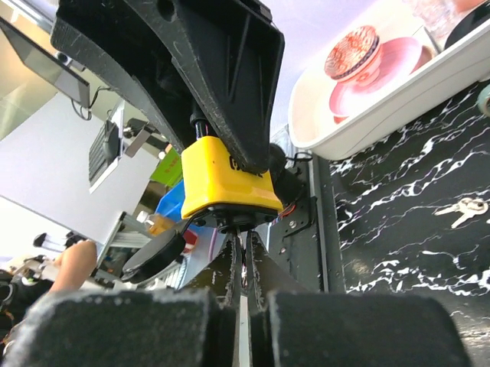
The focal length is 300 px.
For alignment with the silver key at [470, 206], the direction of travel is right.
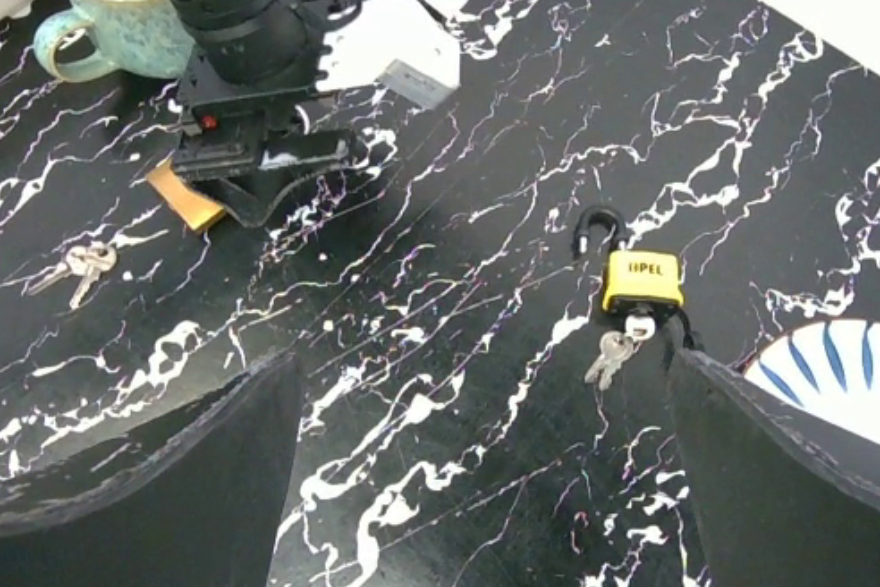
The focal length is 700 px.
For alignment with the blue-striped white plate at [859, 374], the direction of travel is right.
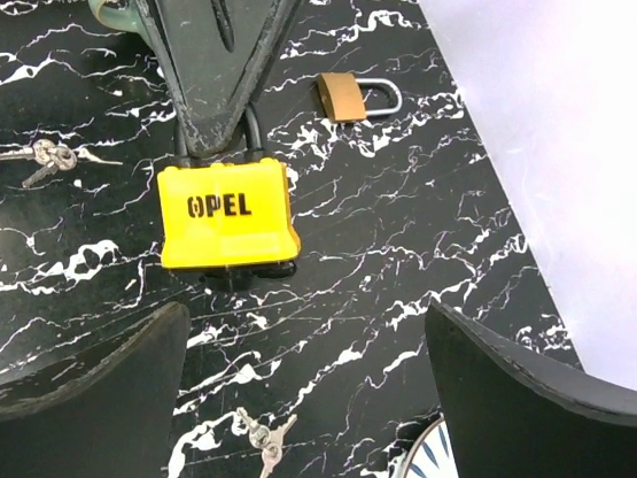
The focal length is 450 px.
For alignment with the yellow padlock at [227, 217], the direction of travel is left.
